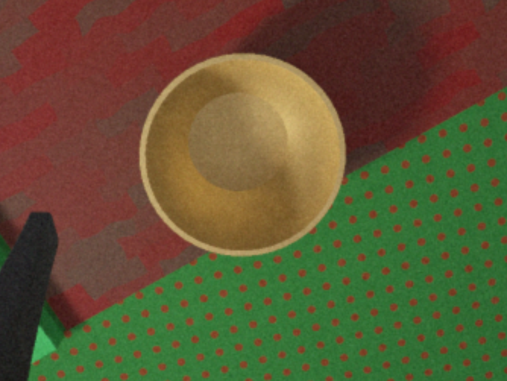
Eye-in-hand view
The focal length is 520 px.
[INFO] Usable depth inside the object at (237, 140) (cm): 3.8
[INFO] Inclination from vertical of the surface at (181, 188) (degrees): 30
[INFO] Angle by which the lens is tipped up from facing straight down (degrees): 15
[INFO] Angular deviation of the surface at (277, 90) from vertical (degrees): 36
